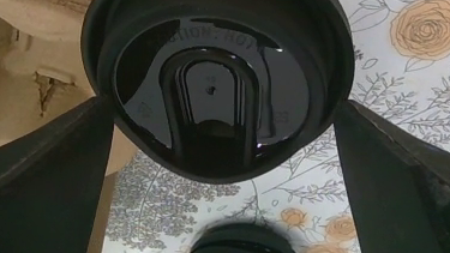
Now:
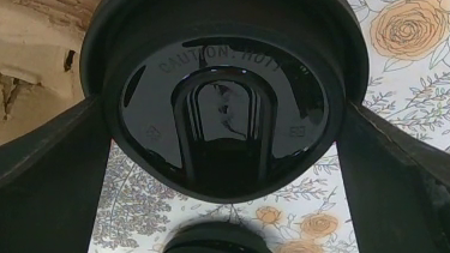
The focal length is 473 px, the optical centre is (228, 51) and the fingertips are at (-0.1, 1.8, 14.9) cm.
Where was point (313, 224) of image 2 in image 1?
[338, 227]
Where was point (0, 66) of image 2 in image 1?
[37, 67]
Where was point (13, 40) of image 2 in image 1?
[51, 38]
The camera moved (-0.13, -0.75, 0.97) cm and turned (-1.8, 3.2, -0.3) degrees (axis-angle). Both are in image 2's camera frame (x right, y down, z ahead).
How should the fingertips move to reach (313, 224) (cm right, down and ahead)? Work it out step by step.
Match in image 1: (338, 227)
Lens distortion: small
Without the rotation = (338, 227) rotated by (1.8, -3.2, 0.3) degrees = (309, 209)
Shift in y = 209 - 224 = -15 px
Pixels from centre = 209 - 51 = 158 px
Depth = (focal length · move down - pixels from centre · move ahead) / shift = (473 · (-0.75) - 158 · 0.97) / (-15) = (-354.75 - 153.26) / (-15) = -508.01 / (-15) = 33.9 cm
Right of the camera ≈ 6.2 cm
Down from the camera ≈ 12.6 cm
Offset = (right, down, depth) - fingertips = (6.2, 12.6, 33.9) - (-0.1, 1.8, 14.9) = (6.3, 10.8, 19.0) cm
If I closed now, would that point be between the fingertips? no
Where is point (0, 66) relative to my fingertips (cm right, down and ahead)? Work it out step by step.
Match in image 1: (37, 67)
Lens distortion: small
Without the rotation = (37, 67) rotated by (1.8, -3.2, 0.3) degrees = (6, 51)
Shift in y = 51 - 66 = -15 px
Pixels from centre = 51 - 51 = 0 px
Depth = (focal length · move down - pixels from centre · move ahead) / shift = (473 · (-0.75) - 0 · 0.97) / (-15) = (-354.75 - 0) / (-15) = -354.75 / (-15) = 23.6 cm
Right of the camera = (x - centre x) · depth / focal length = (0 - 228) · 23.6 / 473 = -11.4 cm
Down from the camera = (y - centre y) · depth / focal length = (66 - 51) · 23.6 / 473 = 0.7 cm
Offset = (right, down, depth) - fingertips = (-11.4, 0.7, 23.6) - (-0.1, 1.8, 14.9) = (-11.3, -1.1, 8.7) cm
If I closed now, would that point be between the fingertips? no
